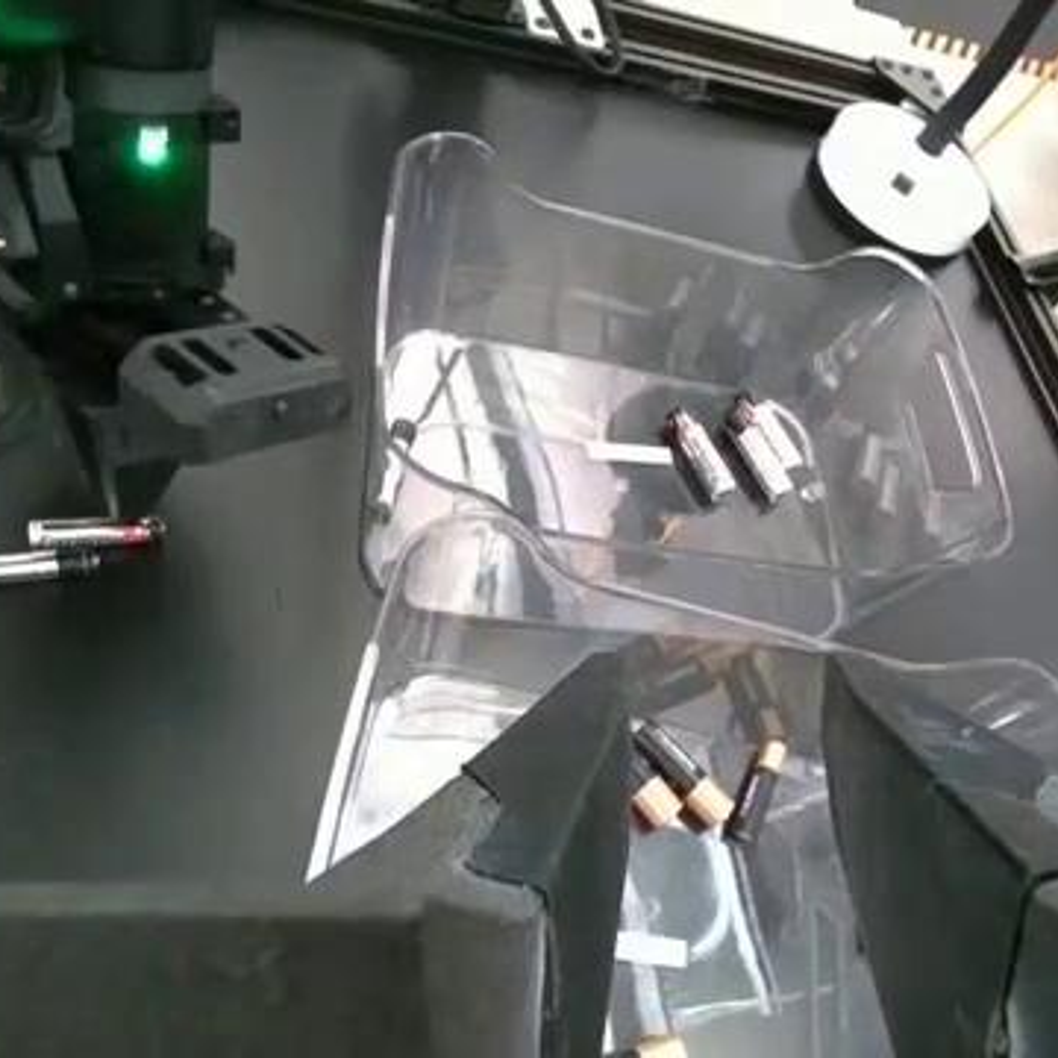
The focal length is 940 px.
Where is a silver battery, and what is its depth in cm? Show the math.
Position in the image: (686, 436)
Opposite edges: (673, 410), (722, 497)
Apparent size = sqrt((722 - 673)^2 + (497 - 410)^2) = 100 px
Actual size ≈ 5.2 cm
Distance = focal length * actual size / apparent size = 940 * 5.2 / 100 = 48.9 cm
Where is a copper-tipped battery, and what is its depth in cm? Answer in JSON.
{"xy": [756, 783], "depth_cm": 37.4}
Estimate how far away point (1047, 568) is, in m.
0.535
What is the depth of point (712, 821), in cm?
36.3
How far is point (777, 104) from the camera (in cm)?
67.4
